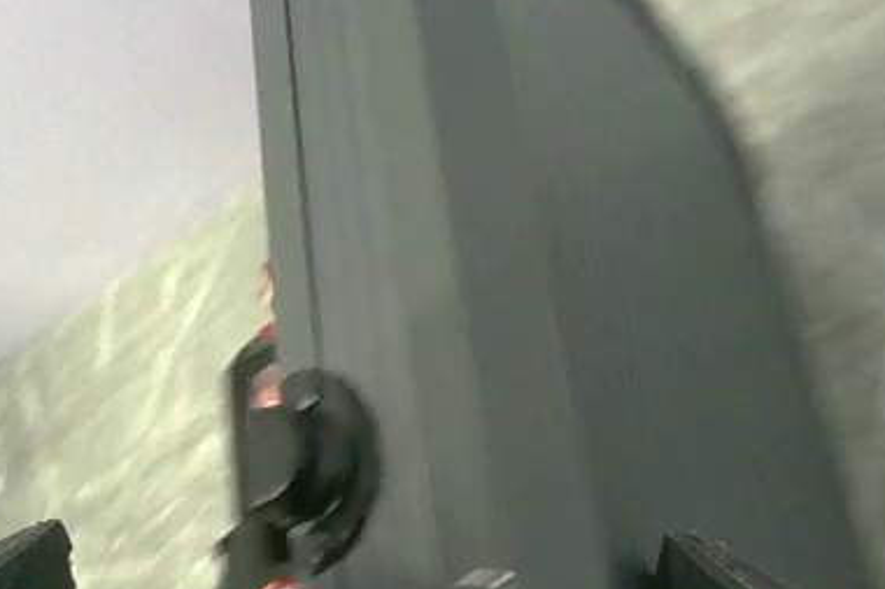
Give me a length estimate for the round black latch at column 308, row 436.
2.7 centimeters
